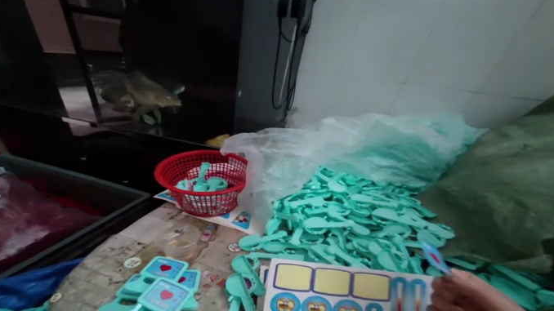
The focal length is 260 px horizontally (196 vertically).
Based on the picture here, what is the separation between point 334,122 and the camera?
0.557 m

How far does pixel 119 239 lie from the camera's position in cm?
41.1

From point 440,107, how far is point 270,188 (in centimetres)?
94.0

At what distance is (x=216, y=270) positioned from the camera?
370 millimetres

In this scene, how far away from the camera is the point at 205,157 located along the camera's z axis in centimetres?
55.3

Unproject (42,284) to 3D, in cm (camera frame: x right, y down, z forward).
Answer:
(-40.8, 29.3, 36.4)

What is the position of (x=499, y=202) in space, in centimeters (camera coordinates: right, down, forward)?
(37.8, 11.2, 45.5)

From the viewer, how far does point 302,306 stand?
0.933ft

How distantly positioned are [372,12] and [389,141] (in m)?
0.886

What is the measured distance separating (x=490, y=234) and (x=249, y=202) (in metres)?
0.419

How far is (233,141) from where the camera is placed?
19.55 inches

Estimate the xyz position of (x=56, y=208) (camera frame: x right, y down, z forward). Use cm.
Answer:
(-76.7, 24.0, 80.3)

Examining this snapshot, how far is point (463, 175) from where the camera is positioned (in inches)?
23.75

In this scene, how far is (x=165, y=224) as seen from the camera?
468 millimetres

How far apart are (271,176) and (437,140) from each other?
43.6 cm

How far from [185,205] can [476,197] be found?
0.564m

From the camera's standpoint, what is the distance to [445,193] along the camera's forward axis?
1.852ft
